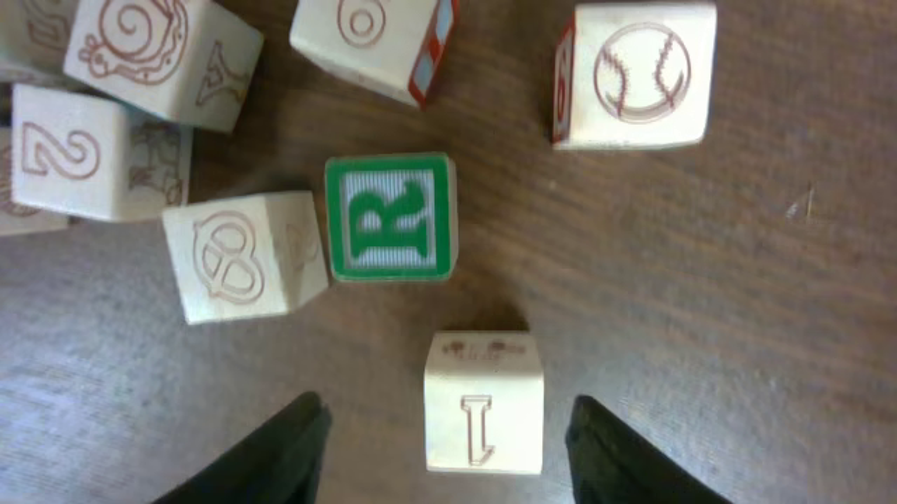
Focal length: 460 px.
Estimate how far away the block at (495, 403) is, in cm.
11.3
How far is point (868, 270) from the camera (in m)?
0.133
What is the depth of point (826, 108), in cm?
12.7
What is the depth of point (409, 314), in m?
0.145
